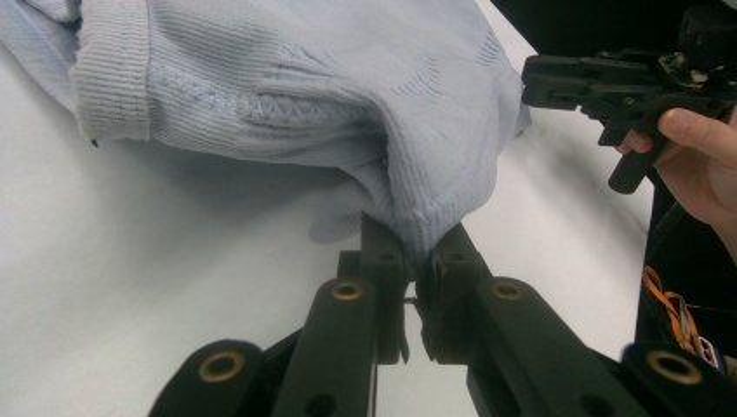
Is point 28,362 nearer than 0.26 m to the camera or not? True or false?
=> true
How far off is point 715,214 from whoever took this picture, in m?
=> 0.299 m
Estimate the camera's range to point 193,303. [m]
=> 0.142 m
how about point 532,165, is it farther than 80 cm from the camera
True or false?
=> false
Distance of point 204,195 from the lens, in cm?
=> 16.3 cm
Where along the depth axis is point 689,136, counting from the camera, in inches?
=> 10.0 in
